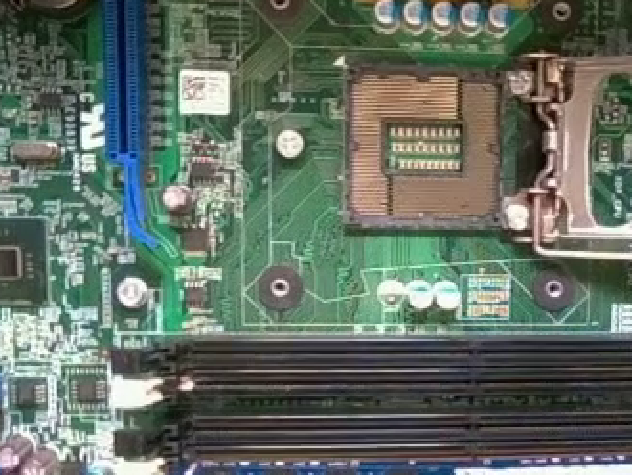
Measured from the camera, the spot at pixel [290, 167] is 0.21 m away.
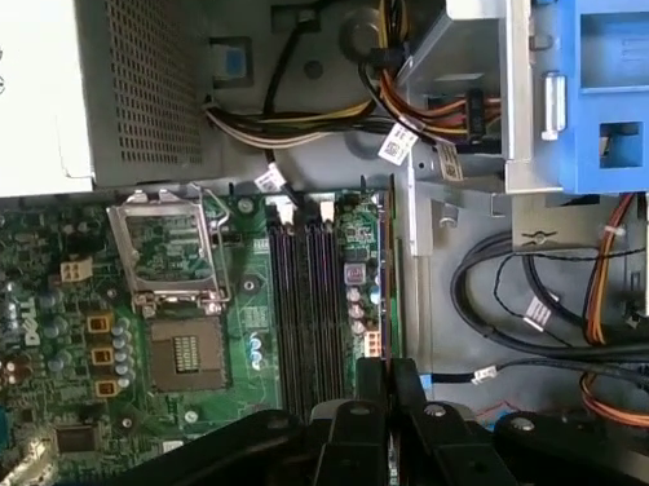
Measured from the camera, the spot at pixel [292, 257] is 0.27 m away.
